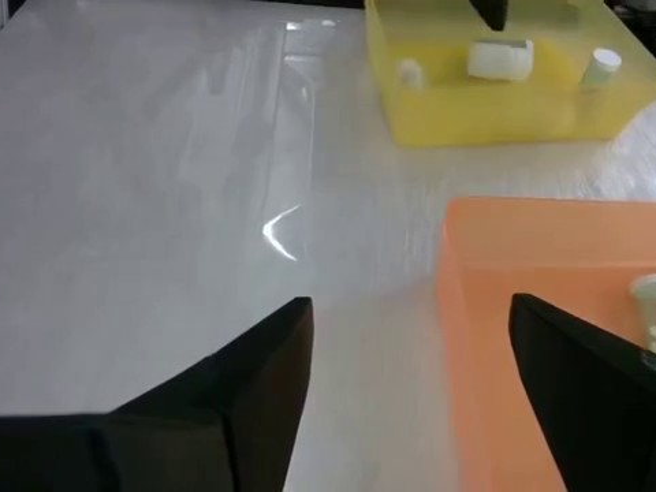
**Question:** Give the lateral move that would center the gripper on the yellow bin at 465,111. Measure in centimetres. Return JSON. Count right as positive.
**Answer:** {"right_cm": 6.4}

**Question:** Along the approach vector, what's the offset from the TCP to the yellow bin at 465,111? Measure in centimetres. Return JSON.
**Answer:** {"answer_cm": 31.3}

